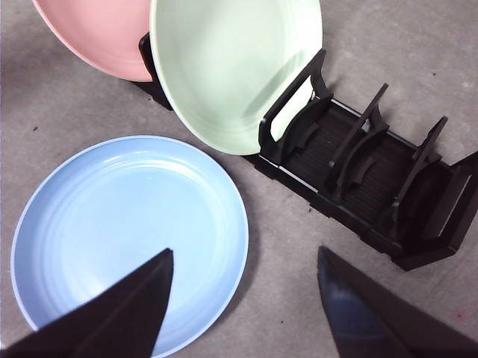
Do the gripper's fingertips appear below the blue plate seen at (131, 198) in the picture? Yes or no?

Yes

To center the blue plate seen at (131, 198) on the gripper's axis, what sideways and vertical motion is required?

Left: 4.3 in / down: 2.5 in

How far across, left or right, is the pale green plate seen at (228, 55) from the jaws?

Left: 0.6 in

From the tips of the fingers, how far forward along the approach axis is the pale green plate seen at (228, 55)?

9.0 in

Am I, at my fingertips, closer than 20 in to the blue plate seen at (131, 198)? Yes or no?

Yes

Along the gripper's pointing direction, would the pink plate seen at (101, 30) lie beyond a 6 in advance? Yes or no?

Yes

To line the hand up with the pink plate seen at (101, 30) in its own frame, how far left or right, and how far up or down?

Left: 5.5 in / up: 3.4 in

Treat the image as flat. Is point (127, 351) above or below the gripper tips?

Below

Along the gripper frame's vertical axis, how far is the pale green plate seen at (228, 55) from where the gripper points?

Up: 2.6 in

